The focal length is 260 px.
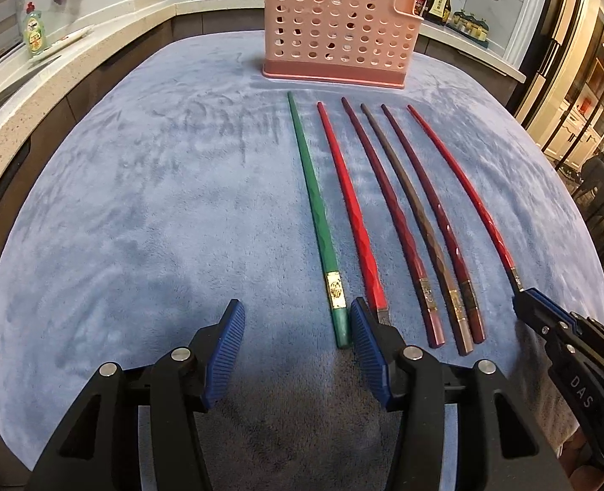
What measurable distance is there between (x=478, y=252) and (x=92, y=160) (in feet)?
1.077

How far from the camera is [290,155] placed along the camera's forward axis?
18.5 cm

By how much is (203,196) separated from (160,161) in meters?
0.058

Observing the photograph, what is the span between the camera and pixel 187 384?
0.065 metres

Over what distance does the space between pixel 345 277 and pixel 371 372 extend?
0.063 metres

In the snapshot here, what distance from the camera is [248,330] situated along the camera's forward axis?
4.74 inches

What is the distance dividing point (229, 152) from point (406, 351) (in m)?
0.174

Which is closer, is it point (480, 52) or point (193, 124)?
point (193, 124)

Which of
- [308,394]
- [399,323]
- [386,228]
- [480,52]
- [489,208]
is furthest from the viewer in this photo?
[480,52]

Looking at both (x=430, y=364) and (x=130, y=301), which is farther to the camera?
(x=130, y=301)

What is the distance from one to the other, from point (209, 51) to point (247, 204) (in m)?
0.348

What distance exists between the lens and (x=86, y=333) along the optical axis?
0.342 ft

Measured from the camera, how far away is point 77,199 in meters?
0.148

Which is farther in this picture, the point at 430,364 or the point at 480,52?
the point at 480,52

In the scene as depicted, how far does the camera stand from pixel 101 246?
0.433 ft

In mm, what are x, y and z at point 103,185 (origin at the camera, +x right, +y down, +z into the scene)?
(-155, -46, 157)

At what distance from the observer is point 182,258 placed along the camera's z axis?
136 millimetres

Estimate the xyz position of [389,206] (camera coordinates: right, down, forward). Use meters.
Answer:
(0.059, -0.026, 0.167)

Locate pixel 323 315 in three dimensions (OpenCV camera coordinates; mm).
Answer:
(11, 35, 128)

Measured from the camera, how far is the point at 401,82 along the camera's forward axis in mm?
275

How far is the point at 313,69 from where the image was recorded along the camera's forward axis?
9.97 inches

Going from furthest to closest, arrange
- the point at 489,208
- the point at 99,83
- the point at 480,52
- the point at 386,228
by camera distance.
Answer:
1. the point at 480,52
2. the point at 99,83
3. the point at 489,208
4. the point at 386,228

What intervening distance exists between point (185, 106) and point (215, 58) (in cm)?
15.2
